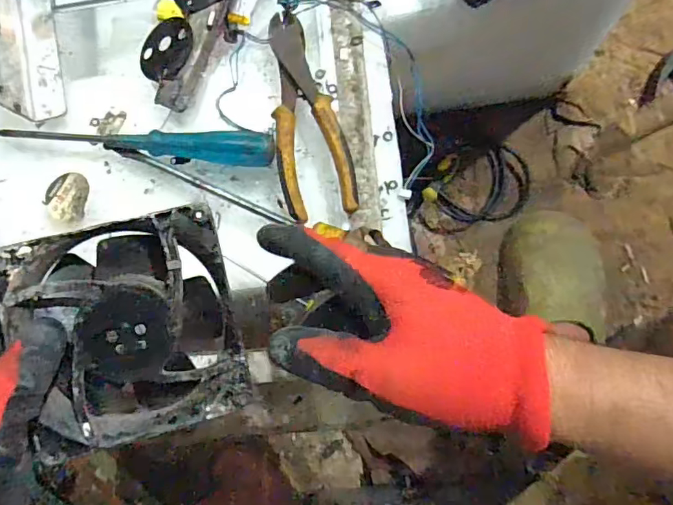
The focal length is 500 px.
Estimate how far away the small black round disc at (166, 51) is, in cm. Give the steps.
Opposite edges: (186, 19), (148, 80)
Physical size across the line of sight ~ 6.1 cm
Size in the image = sqrt((186 - 148)**2 + (80 - 19)**2) = 72 px
Depth = focal length * physical size / size in the image = 500 * 6.1 / 72 = 42.4 cm
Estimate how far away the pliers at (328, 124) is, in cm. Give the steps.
Opposite edges: (273, 16), (307, 221)
Physical size across the line of sight ~ 16.9 cm
Size in the image = sqrt((307 - 273)**2 + (221 - 16)**2) = 208 px
Depth = focal length * physical size / size in the image = 500 * 16.9 / 208 = 40.6 cm
